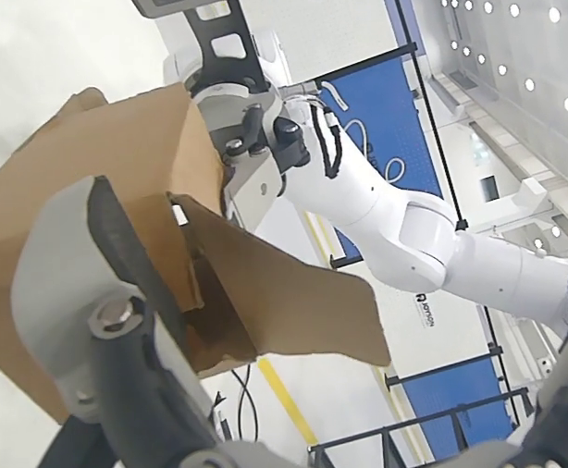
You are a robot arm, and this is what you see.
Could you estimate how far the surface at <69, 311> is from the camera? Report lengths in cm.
Approximately 9.2 cm.
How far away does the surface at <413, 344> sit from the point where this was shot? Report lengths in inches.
The depth is 143.0 in.
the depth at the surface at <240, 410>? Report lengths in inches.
Roughly 68.3 in from the viewpoint.
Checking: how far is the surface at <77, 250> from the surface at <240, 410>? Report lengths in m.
approx 1.763 m
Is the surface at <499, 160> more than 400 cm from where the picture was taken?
yes
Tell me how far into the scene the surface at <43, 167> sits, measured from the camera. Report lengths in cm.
The depth is 16.7 cm.
